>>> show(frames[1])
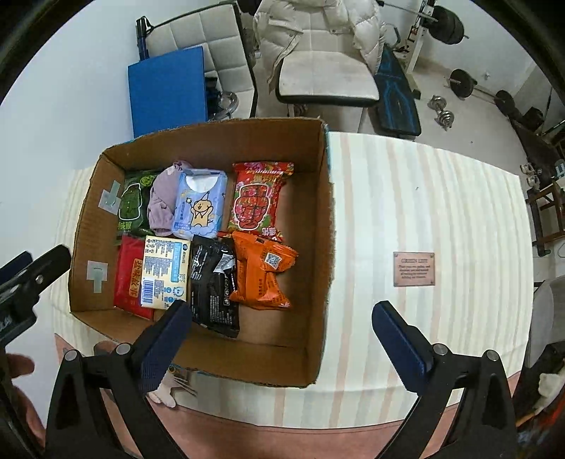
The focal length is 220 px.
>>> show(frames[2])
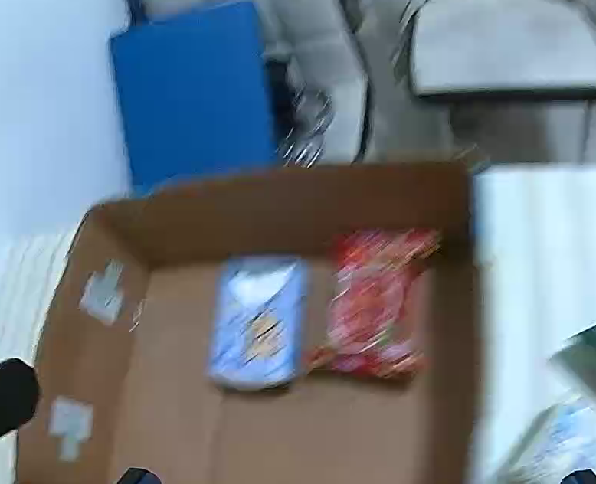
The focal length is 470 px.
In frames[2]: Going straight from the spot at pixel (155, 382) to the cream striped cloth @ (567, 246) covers 41 cm.
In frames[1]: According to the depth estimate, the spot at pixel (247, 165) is 28 cm from the camera.
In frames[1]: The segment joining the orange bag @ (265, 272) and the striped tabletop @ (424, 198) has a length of 28 cm.
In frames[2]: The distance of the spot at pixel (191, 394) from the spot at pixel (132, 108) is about 80 cm.
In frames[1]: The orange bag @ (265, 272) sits 26 cm from the camera.
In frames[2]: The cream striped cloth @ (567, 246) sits 38 cm from the camera.
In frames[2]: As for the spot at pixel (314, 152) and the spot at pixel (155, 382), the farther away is the spot at pixel (314, 152).
